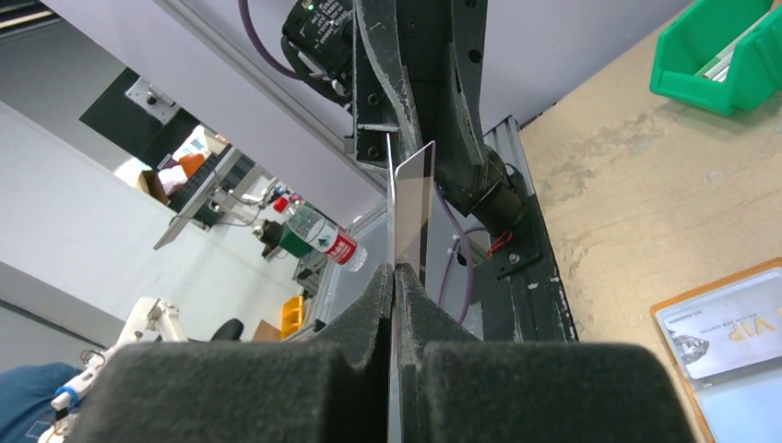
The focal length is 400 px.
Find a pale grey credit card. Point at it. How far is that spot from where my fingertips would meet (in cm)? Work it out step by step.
Where the fingertips would meet: at (394, 269), depth ≈ 15.0 cm
Pale grey credit card: at (723, 331), depth ≈ 30.3 cm
Forward = object depth - fingertip depth = 30.3 - 15.0 = 15.3 cm
Right of the fingertips ≈ 25.0 cm
Down from the fingertips ≈ 6.4 cm
Distance = √(forward² + right² + down²) = √(15.3² + 25.0² + 6.4²) = 30.0 cm
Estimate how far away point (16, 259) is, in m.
2.181
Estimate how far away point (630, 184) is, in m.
0.474
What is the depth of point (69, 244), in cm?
234.6
